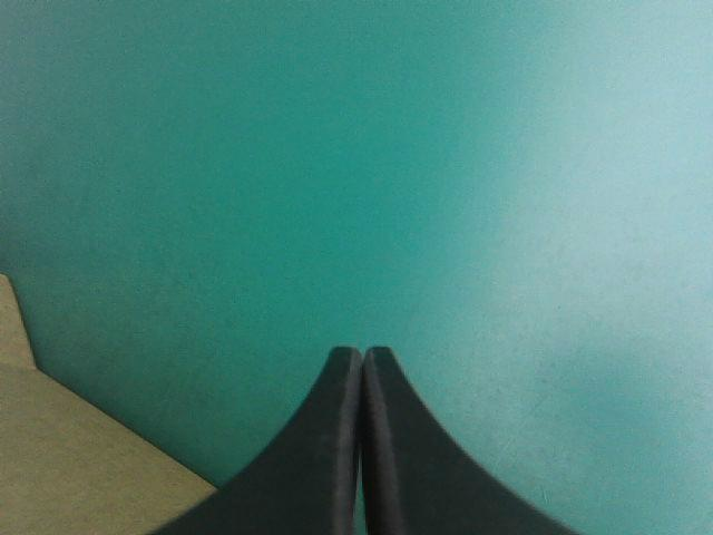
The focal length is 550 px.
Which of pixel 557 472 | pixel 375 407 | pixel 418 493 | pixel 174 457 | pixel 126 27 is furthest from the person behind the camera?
pixel 126 27

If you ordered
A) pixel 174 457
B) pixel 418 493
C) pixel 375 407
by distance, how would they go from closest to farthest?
pixel 418 493 < pixel 375 407 < pixel 174 457

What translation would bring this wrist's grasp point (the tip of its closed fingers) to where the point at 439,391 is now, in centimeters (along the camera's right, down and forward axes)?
(4.6, 5.2, 18.7)

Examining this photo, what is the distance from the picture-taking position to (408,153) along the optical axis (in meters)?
0.353

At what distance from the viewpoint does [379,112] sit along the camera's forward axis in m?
0.369

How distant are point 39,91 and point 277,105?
10.79 inches

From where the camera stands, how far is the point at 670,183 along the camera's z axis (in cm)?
28.6

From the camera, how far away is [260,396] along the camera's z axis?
0.355m

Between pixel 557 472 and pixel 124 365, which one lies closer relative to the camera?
pixel 557 472

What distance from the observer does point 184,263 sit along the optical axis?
0.408 m

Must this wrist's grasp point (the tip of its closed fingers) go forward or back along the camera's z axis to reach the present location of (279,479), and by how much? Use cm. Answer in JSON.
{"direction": "back", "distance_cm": 5.2}

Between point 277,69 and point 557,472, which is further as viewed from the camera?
point 277,69

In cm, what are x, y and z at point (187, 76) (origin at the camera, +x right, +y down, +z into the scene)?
(-13.6, -13.4, 45.0)

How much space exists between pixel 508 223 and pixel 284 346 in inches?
6.29

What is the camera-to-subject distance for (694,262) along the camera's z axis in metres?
0.273

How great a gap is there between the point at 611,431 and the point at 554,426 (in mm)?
26

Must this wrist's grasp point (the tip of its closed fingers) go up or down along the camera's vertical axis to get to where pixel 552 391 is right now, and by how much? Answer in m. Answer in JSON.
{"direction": "down", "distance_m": 0.045}

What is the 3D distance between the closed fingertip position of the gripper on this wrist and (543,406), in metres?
0.196

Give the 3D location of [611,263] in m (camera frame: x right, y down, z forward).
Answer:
(0.133, 0.011, 0.288)

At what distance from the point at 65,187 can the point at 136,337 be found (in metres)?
0.163

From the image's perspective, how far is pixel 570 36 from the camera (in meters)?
0.328

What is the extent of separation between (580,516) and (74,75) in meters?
0.525

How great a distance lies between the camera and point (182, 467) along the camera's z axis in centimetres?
35.1

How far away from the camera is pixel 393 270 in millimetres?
337

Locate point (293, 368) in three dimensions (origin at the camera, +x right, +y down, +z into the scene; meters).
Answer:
(-0.039, 0.080, 0.350)

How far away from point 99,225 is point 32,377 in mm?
125
